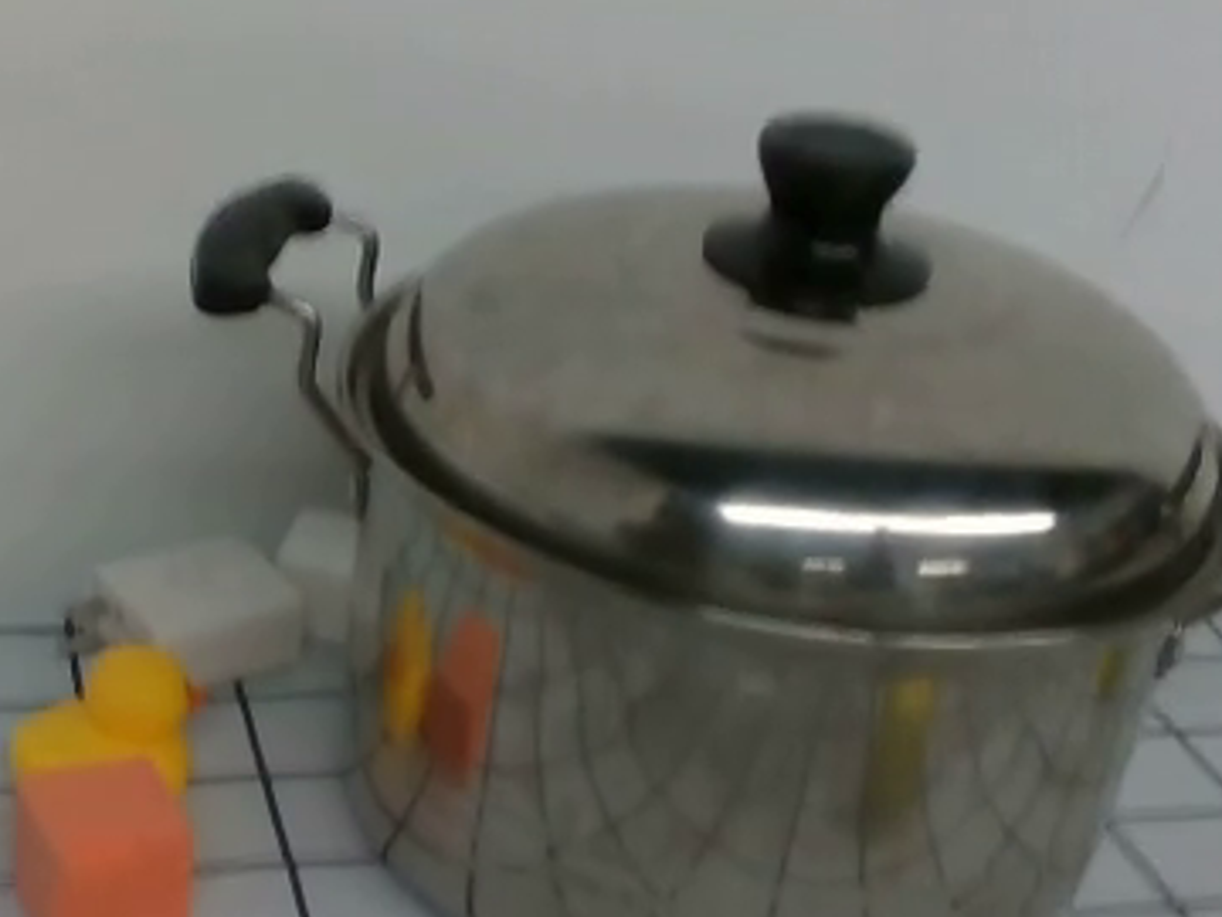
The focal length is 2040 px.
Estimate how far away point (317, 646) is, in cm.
64.9
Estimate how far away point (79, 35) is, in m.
0.567
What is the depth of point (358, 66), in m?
0.589
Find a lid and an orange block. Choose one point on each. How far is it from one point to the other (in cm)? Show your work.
Lid: at (792, 402), depth ≈ 45.7 cm
Orange block: at (103, 830), depth ≈ 50.0 cm
Gap across the image ≈ 18.8 cm
Depth gap = 50.0 − 45.7 = 4.3 cm
Straight-line distance = √(gap across the image² + depth gap²) = √(18.8² + 4.3²) = 19.3 cm
